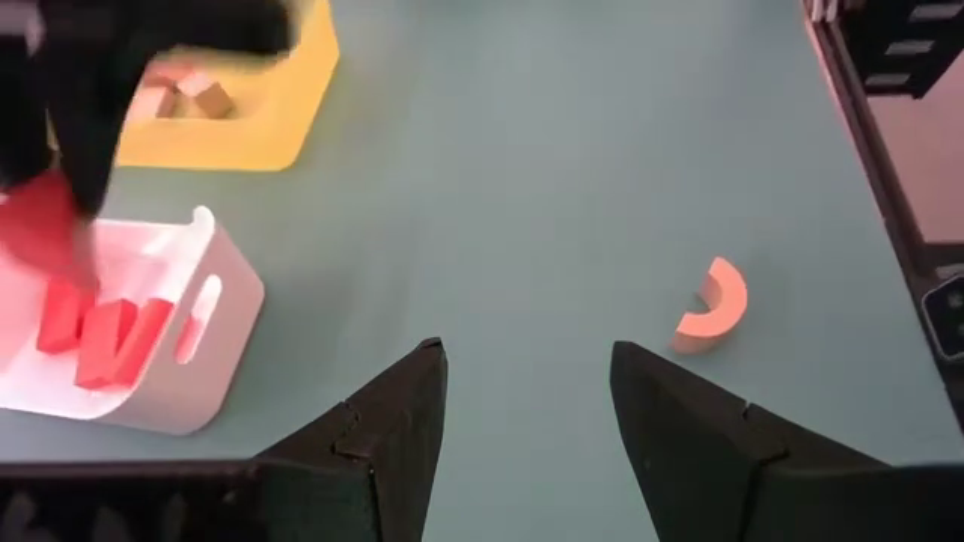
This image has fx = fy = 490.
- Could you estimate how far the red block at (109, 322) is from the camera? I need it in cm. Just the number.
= 35.4
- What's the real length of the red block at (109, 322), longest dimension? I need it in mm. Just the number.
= 64
